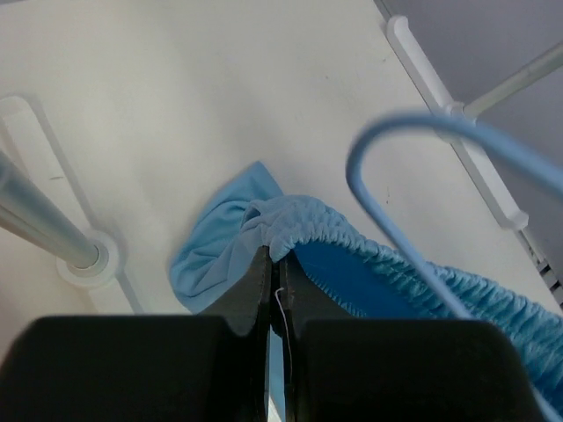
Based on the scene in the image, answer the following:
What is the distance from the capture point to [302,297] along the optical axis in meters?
0.09

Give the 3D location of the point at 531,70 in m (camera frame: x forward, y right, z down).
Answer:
(0.393, 0.289, -0.166)

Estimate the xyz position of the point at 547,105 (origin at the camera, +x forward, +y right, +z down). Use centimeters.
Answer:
(48.4, 37.8, -15.6)

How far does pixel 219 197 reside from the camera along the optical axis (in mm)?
391

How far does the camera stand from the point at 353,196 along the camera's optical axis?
0.46 meters

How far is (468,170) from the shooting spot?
0.52 m

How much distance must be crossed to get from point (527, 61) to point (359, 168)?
0.942ft

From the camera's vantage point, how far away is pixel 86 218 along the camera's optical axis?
0.34 meters

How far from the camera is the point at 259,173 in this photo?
412 millimetres

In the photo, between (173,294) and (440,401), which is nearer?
(440,401)

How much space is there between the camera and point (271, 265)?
0.12m

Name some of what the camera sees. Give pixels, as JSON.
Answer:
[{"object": "shorts", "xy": [369, 267]}, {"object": "hanger", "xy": [387, 220]}]

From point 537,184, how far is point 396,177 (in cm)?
24.3

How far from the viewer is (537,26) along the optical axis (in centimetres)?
45.5

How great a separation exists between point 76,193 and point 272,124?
241mm

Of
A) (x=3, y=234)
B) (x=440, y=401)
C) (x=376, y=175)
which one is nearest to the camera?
(x=440, y=401)

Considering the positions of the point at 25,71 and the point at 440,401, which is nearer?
the point at 440,401

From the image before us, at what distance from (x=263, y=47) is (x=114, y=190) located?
0.906 ft
